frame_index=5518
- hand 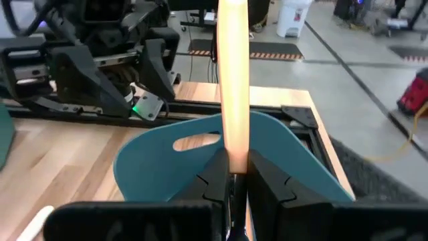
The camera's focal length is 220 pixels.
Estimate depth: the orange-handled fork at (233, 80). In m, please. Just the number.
0.10
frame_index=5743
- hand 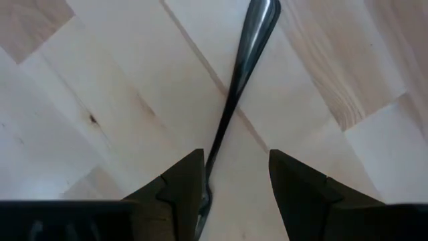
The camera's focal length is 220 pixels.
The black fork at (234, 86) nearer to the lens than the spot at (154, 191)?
no
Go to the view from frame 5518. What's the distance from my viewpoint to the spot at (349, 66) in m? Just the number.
2.41
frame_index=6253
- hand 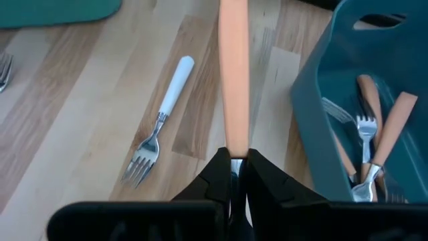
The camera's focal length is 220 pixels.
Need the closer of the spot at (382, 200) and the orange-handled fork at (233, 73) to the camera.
orange-handled fork at (233, 73)
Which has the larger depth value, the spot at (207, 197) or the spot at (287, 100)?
spot at (287, 100)
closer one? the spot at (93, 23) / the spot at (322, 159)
spot at (322, 159)
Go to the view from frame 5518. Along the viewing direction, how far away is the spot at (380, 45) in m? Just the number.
2.97
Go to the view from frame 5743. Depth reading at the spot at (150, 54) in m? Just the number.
0.12
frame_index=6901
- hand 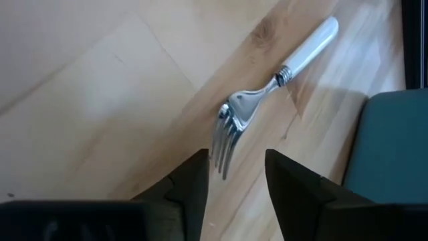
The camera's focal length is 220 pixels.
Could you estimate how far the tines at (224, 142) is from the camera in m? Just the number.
0.12
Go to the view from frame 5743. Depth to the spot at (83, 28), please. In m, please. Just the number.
0.12
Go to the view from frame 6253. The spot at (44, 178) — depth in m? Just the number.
0.21
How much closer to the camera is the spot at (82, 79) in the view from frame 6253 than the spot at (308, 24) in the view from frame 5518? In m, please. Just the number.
3.31
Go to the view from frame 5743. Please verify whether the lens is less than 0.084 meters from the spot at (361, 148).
no
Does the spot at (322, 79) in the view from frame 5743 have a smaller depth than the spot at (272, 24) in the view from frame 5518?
yes
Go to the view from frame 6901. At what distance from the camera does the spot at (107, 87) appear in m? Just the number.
0.08
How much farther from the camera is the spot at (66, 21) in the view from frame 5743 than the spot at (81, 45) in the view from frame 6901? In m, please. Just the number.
0.05
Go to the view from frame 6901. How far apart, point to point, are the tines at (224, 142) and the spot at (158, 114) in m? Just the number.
0.04
